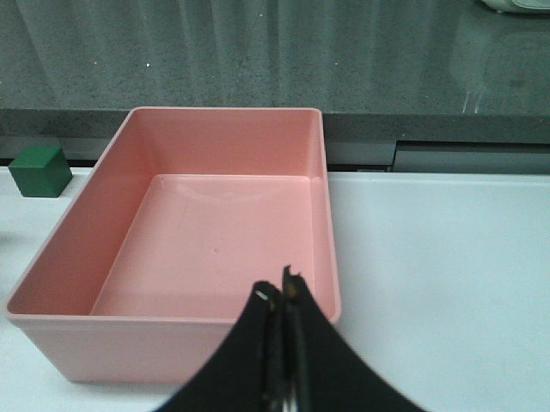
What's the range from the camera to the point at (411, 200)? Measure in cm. about 55.1 cm
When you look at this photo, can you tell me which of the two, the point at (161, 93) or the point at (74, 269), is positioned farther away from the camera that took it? the point at (161, 93)
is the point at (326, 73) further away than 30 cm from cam yes
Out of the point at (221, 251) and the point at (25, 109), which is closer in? the point at (221, 251)
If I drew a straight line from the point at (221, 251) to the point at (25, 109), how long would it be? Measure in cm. about 33.1 cm
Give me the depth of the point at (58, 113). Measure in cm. about 56.4 cm
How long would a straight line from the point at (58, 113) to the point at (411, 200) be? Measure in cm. about 47.8 cm
